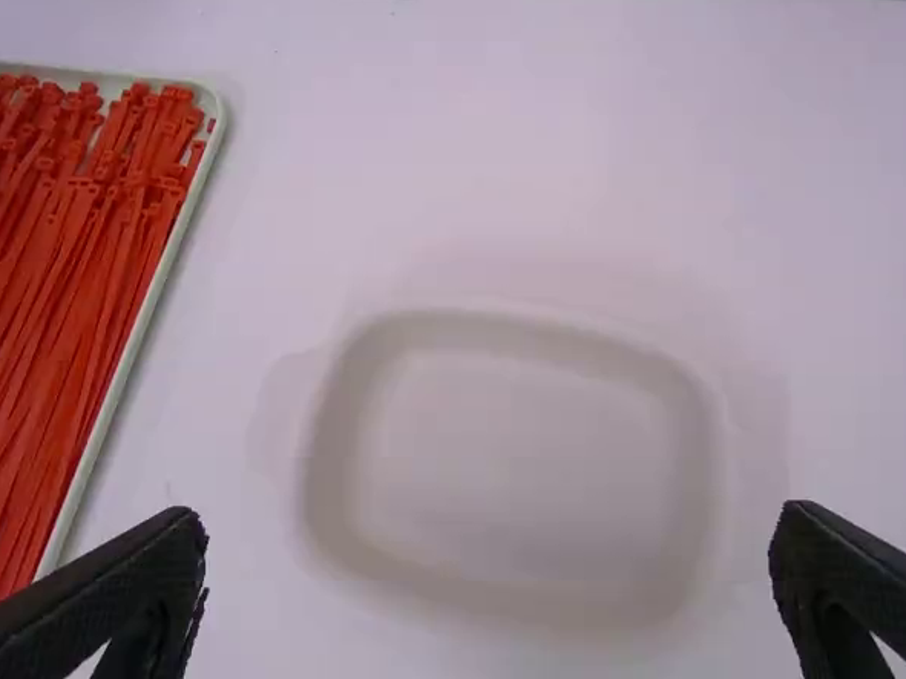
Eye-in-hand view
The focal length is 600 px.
Is the separation between the dish at (509,457) and the tool tip below 3.6 inches? Yes or no?
no
